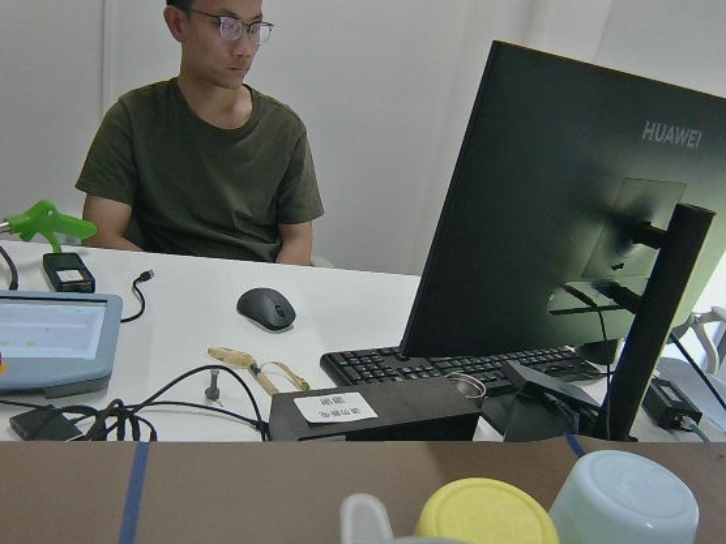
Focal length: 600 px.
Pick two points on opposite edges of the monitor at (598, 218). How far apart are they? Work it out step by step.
Actual size ~ 30.9 cm
Edge pixels: (560, 345), (642, 78)
Apparent size = sqrt((642 - 560)**2 + (345 - 78)**2) = 279 px
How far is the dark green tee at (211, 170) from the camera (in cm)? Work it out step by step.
Actual size ~ 48.8 cm
Edge pixels: (87, 156), (315, 182)
Apparent size = sqrt((315 - 87)**2 + (182 - 156)**2) = 229 px
Depth = focal length * actual size / apparent size = 600 * 48.8 / 229 = 127.9 cm
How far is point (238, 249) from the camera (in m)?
1.350
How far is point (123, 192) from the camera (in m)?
1.255
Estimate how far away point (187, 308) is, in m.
0.940
